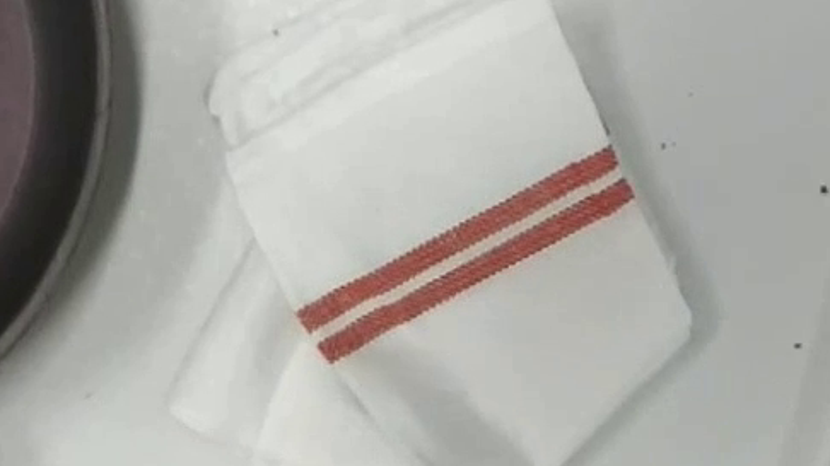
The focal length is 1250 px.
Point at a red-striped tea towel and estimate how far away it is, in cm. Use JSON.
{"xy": [451, 314], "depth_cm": 48.9}
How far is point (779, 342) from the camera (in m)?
0.517
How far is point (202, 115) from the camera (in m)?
0.507
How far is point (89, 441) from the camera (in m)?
0.529
